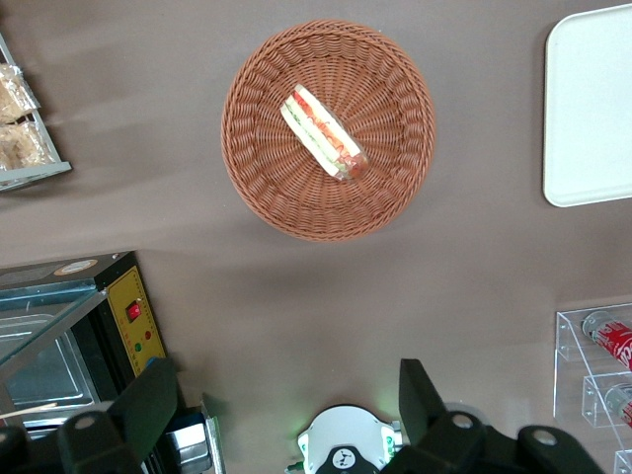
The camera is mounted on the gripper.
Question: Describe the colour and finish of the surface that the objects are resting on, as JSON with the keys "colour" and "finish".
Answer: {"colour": "greyish brown", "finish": "plain and smooth"}

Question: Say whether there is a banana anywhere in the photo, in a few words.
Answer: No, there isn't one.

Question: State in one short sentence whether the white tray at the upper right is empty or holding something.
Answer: The visible part of the white tray is empty.

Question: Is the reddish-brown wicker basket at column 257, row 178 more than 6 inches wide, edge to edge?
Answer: yes

